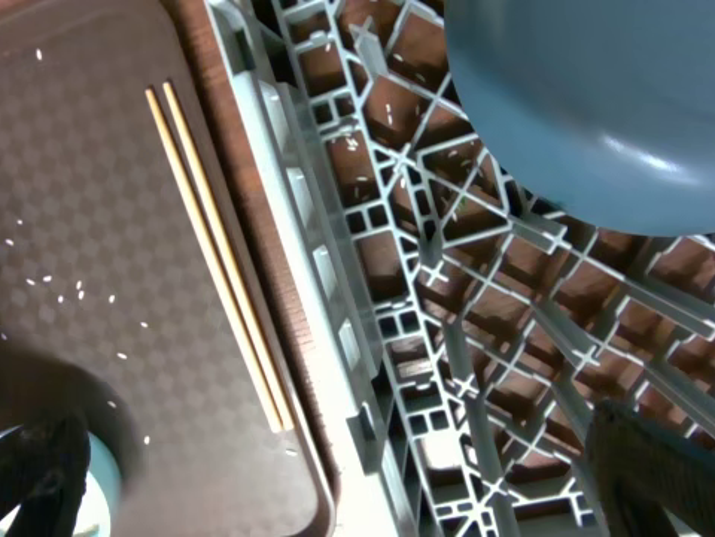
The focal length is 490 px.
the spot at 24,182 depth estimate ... 32.2 centimetres
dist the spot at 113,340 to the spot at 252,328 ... 10.6 centimetres
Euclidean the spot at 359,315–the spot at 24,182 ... 25.2 centimetres
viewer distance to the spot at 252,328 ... 32.2 centimetres
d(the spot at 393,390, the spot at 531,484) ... 11.4 centimetres
